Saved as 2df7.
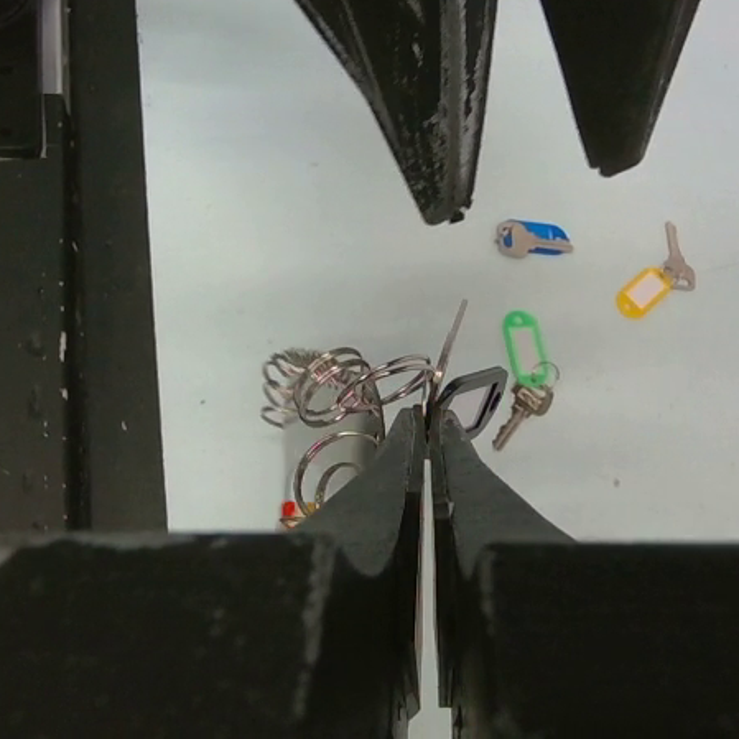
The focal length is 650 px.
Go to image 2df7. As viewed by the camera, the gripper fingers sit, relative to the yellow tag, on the left.
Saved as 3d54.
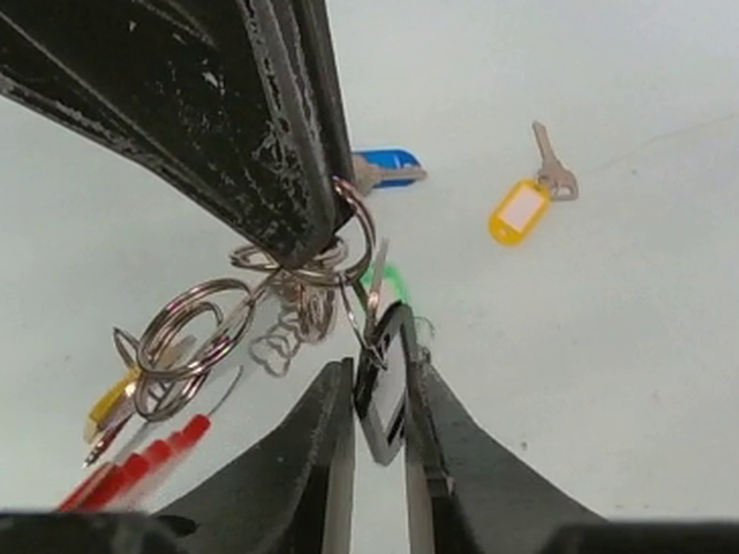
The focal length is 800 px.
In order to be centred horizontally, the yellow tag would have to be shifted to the left.
